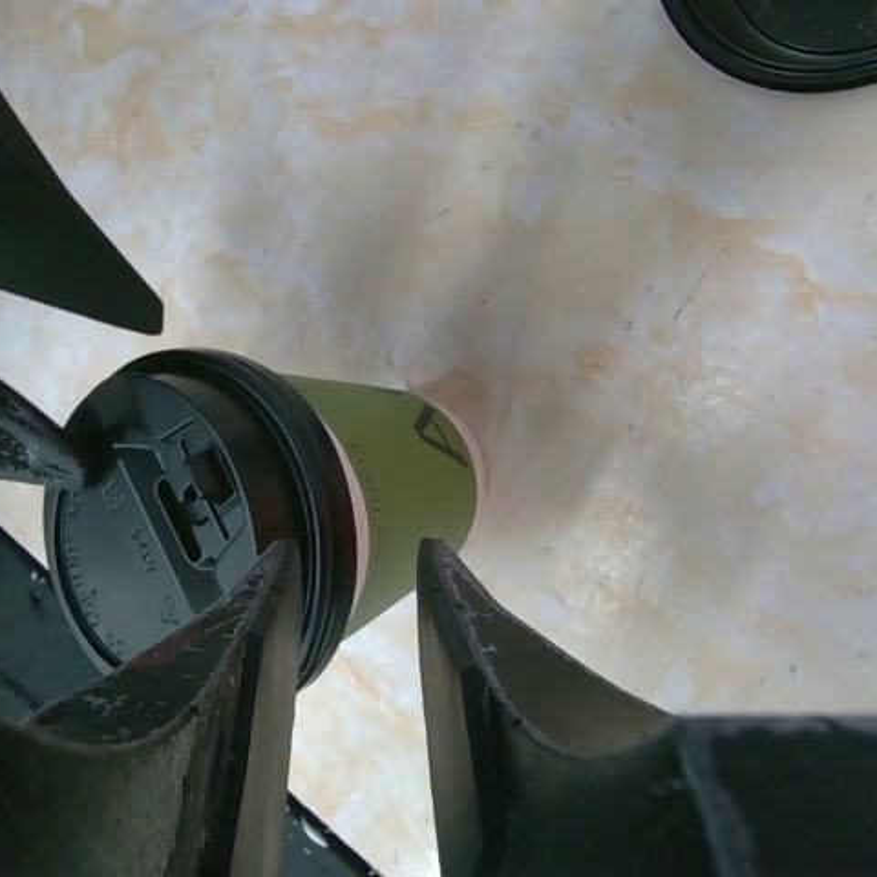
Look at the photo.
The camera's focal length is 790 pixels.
Would you need to slide right to line up with the black lid near (x=786, y=44)? Write 1 for yes and 0 for no. 1
If the gripper moves 70 millimeters in the direction it points, is it still short of the black lid near (x=786, y=44), or not? Write 1 for yes and 0 for no. 1
